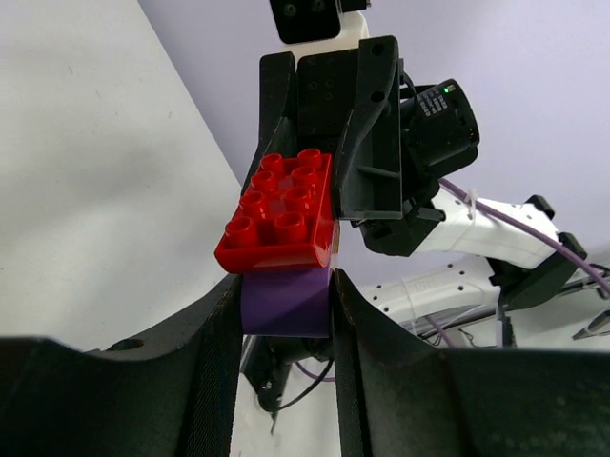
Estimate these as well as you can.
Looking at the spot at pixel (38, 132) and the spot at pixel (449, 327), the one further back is the spot at pixel (449, 327).
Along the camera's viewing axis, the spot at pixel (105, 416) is 0.048 meters out.
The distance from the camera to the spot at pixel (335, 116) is 0.221 meters.
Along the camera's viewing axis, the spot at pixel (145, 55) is 0.597 meters out.
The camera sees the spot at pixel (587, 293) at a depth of 0.754 meters.
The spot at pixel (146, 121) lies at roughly 0.521 meters from the camera.
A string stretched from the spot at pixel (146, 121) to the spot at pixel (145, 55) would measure 0.153 meters.
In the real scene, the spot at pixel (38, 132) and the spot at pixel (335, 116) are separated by 0.293 meters, point to point.
